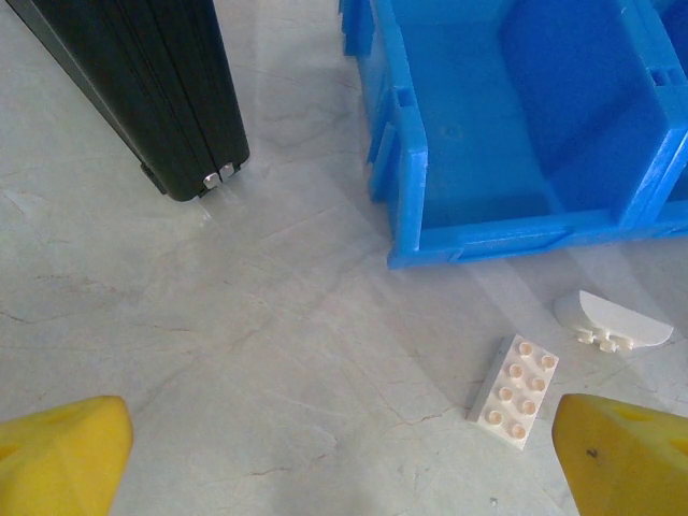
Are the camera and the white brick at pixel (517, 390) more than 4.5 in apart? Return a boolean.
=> True
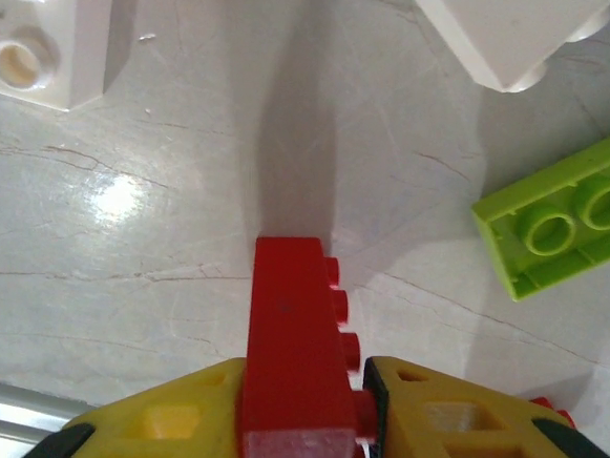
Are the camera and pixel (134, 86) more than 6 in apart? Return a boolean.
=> False
